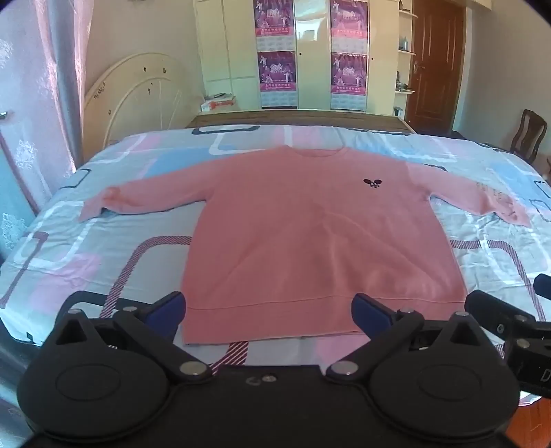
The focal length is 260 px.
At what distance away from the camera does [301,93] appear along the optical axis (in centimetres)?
247.2

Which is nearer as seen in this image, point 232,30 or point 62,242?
point 62,242

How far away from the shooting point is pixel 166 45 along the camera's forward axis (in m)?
1.535

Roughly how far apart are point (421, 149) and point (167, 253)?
79.5cm

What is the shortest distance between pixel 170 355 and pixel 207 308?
0.305 m

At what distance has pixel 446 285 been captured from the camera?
0.350 meters

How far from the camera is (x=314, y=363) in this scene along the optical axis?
0.961 ft

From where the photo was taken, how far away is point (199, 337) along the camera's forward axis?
1.052 ft

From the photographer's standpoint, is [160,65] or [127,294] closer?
[127,294]

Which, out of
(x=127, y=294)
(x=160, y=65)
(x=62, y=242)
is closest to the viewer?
(x=127, y=294)

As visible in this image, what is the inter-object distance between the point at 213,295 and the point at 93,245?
1.079ft

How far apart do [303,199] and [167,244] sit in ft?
0.950

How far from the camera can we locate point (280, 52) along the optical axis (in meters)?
2.172

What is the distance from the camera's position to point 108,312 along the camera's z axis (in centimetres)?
34.8

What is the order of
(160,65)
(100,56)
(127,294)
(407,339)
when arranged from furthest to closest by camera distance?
(160,65), (100,56), (127,294), (407,339)

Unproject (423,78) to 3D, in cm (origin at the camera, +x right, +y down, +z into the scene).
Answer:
(203.0, -208.1, 248.3)

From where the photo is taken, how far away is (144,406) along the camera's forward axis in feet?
0.140

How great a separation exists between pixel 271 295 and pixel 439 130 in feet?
12.899

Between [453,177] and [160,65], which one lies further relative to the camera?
[160,65]

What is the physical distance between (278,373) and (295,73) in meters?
2.872

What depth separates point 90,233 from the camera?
492mm

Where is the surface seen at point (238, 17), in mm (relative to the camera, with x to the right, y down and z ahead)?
(-341, -2235, 1909)

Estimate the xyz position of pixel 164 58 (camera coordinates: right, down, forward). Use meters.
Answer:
(-0.818, -1.351, 1.488)
